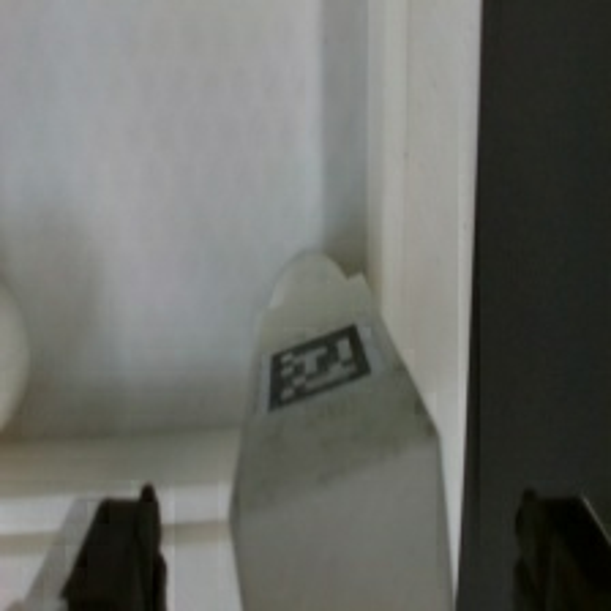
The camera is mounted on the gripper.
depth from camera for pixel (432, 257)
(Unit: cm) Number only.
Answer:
12.7
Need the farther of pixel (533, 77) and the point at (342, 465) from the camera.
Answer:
pixel (533, 77)
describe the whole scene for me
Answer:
a pale, blocky object with a square black and white marker sits in front of a light panel with a raised white border. part of a rounded white thing shows at the left edge, and the right side is a plain dark area. black gripper fingers poke in at the two bottom corners.
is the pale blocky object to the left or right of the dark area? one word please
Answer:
left
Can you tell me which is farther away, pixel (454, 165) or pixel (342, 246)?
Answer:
pixel (342, 246)
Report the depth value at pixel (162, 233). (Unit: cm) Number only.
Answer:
14.6
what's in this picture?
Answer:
a blurry close-up of a pale, blocky object with a black and white square marker on it, in front of a light panel with a raised white frame.
